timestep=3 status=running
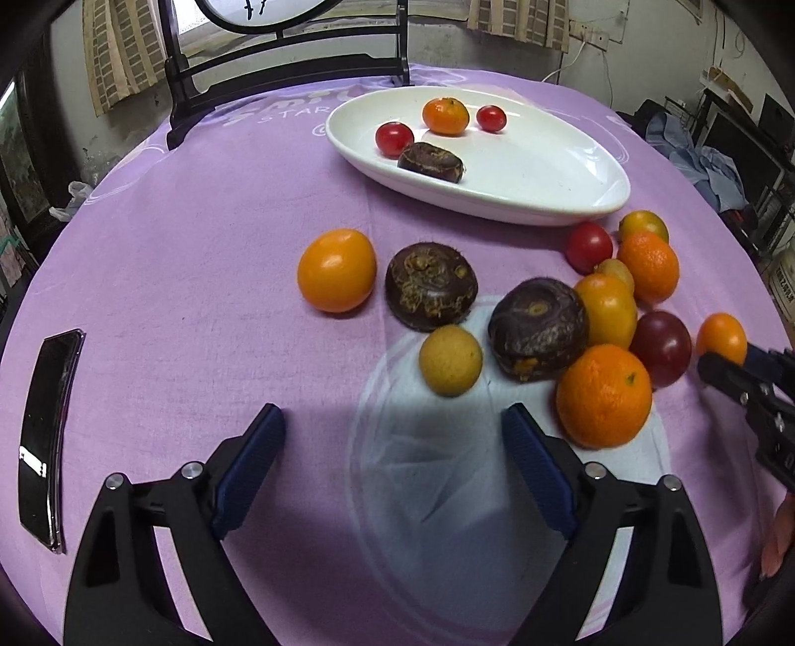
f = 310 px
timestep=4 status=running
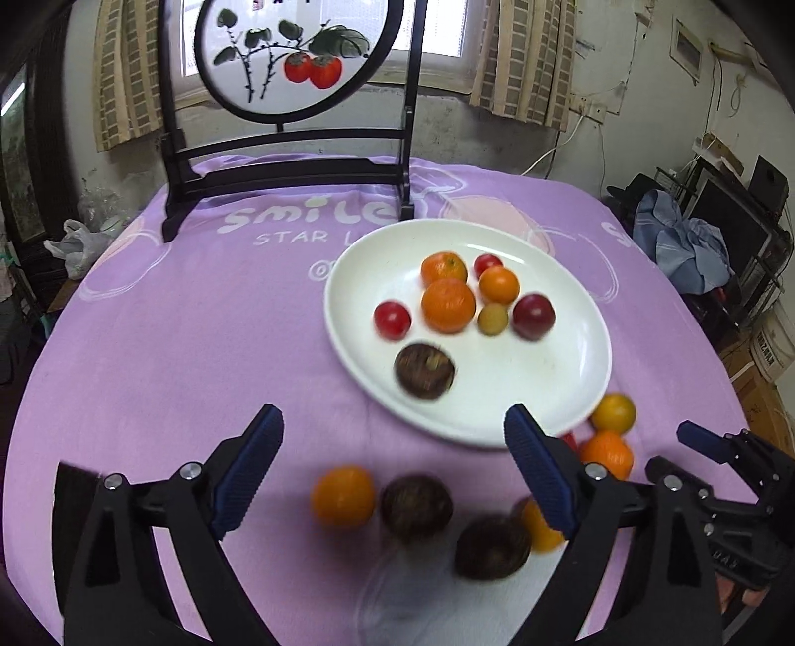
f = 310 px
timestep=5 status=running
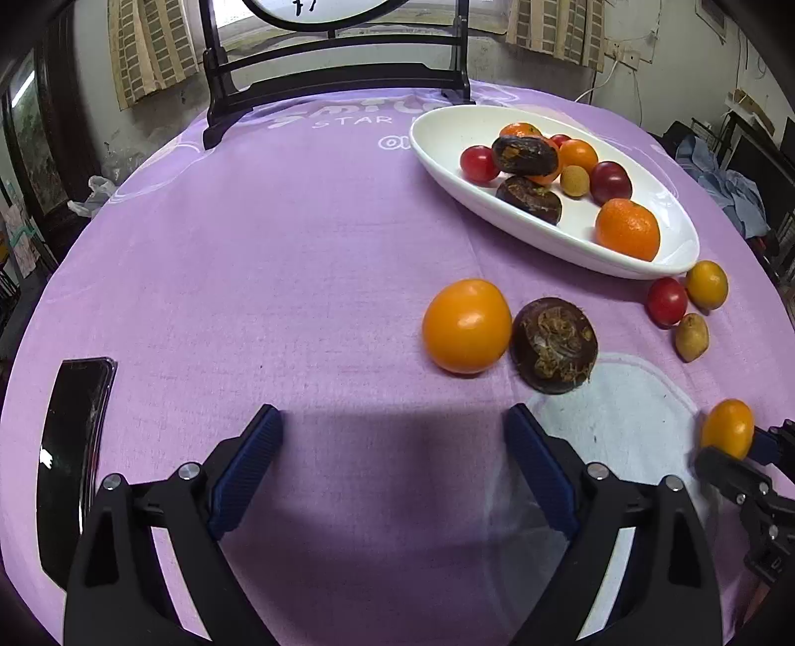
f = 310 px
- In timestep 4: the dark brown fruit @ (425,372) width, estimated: 41 millimetres
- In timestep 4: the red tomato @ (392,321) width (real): 28 millimetres
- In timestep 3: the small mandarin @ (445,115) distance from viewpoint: 219 millimetres
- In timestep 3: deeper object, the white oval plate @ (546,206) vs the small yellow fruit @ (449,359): The white oval plate
